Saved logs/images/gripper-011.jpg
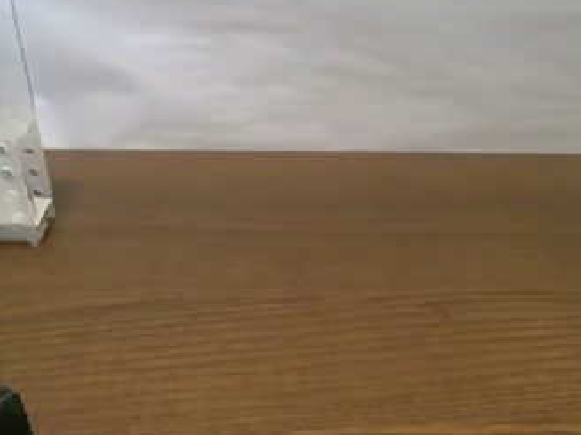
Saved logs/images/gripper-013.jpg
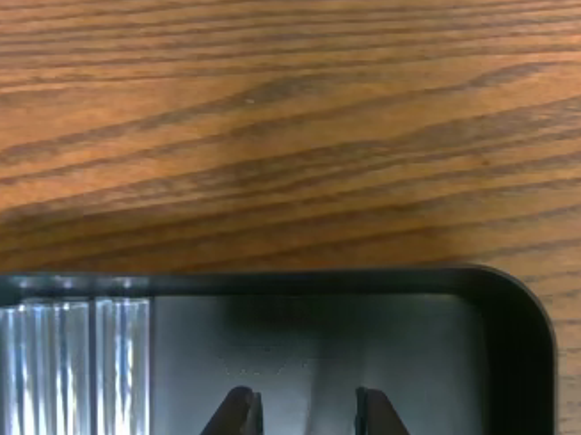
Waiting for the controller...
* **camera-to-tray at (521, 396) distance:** 0.164m
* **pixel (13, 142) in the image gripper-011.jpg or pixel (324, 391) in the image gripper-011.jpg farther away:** Pixel (13, 142) in the image gripper-011.jpg
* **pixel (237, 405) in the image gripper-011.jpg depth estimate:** 0.326m
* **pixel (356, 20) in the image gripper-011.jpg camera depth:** 0.583m
